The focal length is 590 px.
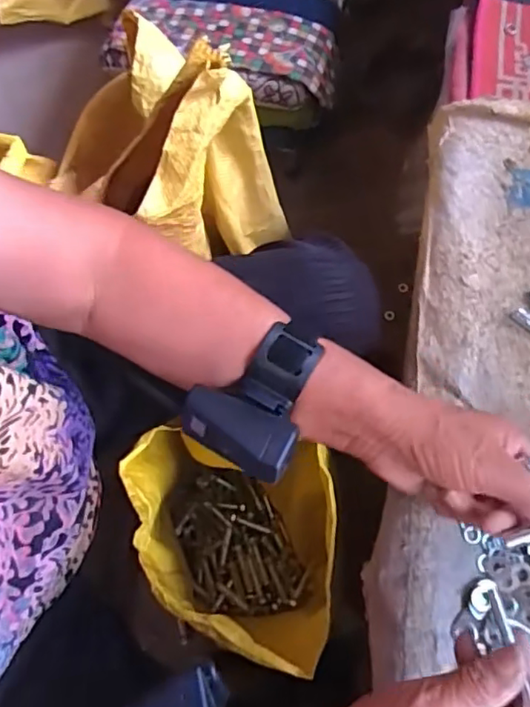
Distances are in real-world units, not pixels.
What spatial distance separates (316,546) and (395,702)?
453 mm

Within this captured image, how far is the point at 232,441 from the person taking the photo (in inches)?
13.31

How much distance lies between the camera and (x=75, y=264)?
335 millimetres

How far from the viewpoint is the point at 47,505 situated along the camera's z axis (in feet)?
1.488

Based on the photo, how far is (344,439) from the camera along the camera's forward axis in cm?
36.9

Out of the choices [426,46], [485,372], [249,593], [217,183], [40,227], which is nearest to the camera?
[40,227]

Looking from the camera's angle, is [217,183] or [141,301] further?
[217,183]

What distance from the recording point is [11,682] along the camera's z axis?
442mm

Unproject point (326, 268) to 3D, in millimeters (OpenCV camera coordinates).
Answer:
(50, -68, 457)

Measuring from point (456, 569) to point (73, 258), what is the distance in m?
0.319

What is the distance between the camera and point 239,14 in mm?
801

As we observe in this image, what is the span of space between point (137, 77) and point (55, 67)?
913mm

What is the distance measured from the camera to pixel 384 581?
16.43 inches

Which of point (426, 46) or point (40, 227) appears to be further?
point (426, 46)

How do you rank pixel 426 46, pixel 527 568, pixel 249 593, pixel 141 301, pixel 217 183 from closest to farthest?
1. pixel 141 301
2. pixel 527 568
3. pixel 217 183
4. pixel 249 593
5. pixel 426 46

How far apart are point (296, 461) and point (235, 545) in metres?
0.127

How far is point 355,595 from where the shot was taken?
33.06 inches

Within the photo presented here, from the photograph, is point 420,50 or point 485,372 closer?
point 485,372

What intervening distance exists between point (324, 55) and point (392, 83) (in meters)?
0.346

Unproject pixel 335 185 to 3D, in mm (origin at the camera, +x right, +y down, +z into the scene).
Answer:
(141, -331, 1116)

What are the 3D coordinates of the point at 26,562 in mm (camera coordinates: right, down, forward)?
(-163, 142, 429)

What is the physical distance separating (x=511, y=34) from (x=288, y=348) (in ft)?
1.363

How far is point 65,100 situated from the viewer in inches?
54.56
